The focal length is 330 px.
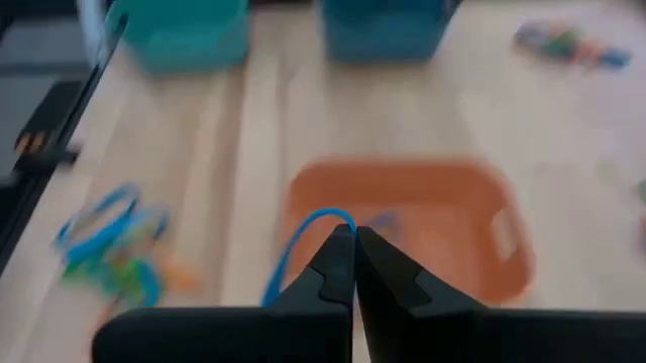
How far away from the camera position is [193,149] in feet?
1.080

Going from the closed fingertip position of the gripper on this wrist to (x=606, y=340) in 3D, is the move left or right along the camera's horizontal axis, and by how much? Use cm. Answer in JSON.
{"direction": "right", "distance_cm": 2.0}

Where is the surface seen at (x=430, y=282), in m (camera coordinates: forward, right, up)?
(0.067, 0.022, -0.020)

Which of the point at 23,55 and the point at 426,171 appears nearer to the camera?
the point at 426,171

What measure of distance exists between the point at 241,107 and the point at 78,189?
0.176 metres

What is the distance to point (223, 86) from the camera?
0.381 m

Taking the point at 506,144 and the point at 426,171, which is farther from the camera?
the point at 506,144

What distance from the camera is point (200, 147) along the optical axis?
1.085 feet

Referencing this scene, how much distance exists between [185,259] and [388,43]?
30.9cm

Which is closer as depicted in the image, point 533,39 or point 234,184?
point 234,184

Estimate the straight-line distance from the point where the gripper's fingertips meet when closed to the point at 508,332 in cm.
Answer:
7.5

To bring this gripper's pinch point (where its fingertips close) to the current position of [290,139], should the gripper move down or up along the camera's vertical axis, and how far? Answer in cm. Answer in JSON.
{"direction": "up", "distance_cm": 6.4}

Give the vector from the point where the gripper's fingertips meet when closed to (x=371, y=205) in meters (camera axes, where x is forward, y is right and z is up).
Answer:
(0.171, 0.031, 0.000)

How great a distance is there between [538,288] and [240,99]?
333 mm

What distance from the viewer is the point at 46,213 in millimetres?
293

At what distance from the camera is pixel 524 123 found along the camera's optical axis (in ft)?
1.109

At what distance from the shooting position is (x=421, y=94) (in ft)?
1.200

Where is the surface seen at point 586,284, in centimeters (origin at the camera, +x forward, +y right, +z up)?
(24.7, 20.0, -7.7)

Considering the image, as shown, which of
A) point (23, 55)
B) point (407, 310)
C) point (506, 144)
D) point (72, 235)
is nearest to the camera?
point (407, 310)

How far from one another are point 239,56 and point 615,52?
45.7 cm

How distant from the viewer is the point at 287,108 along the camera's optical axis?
0.358 metres

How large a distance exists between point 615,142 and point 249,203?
0.360 m

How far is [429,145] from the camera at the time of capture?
324 millimetres

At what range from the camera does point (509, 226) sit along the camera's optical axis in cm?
22.0

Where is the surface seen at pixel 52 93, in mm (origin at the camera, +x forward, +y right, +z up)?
(379, -318, 106)

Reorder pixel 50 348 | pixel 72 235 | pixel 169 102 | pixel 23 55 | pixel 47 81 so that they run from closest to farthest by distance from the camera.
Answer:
pixel 50 348 → pixel 72 235 → pixel 169 102 → pixel 47 81 → pixel 23 55

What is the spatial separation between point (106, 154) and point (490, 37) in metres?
0.473
